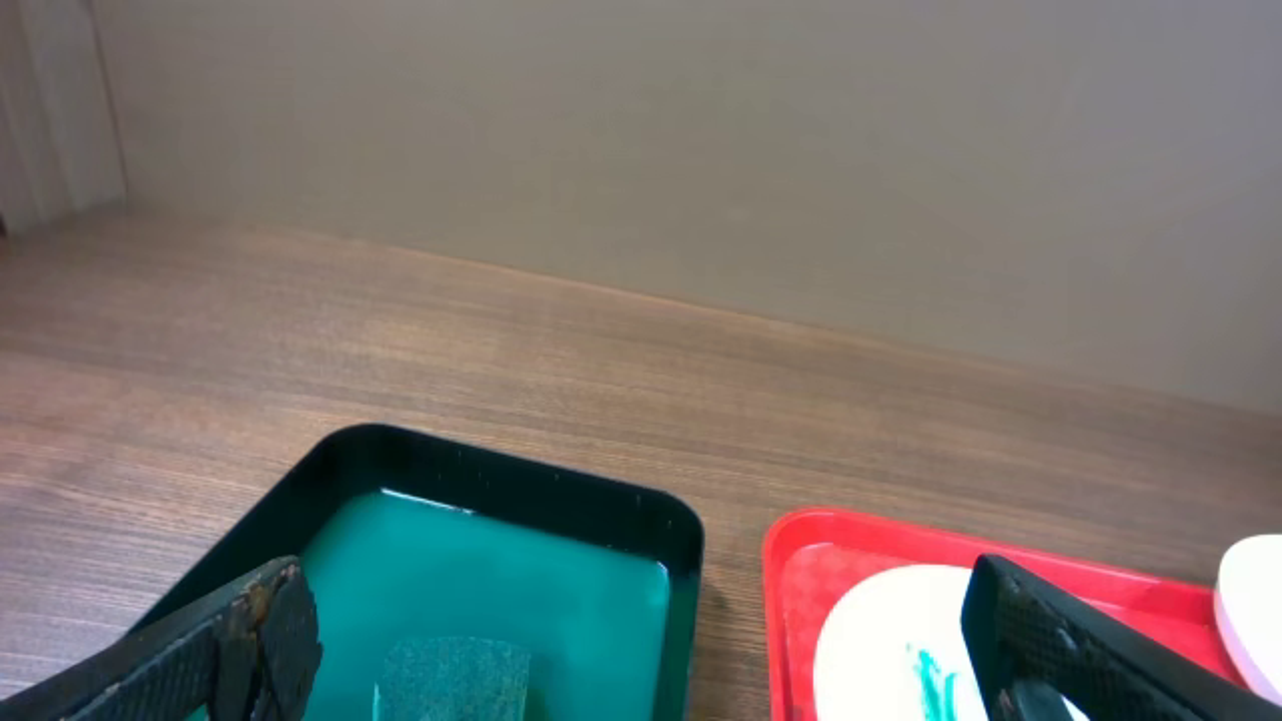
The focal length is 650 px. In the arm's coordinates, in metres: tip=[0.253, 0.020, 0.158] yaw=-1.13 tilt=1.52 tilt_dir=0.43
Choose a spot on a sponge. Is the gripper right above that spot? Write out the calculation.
Sponge: pixel (459, 677)
Spot straight below the gripper: below the picture
Gap right in the picture ≈ -0.041 m
Gap up in the picture ≈ 0.077 m
Picture right, in the arm's axes = (cos(yaw), sin(yaw)) = (cos(-1.13), sin(-1.13)) = (0.427, -0.904)
Picture up, in the arm's axes = (-sin(yaw), cos(yaw)) = (0.904, 0.427)
Move = gap right · picture right + gap up · picture up = -0.041 · (0.427, -0.904) + 0.077 · (0.904, 0.427) = (0.052, 0.070) m
Goal = tip + move = (0.253, 0.020) + (0.052, 0.070) = (0.305, 0.090) m
Length of the move = √(0.052² + 0.070²) = 0.087 m
Lined up (within 0.02 m)? 0.087 ≥ 0.02, so no
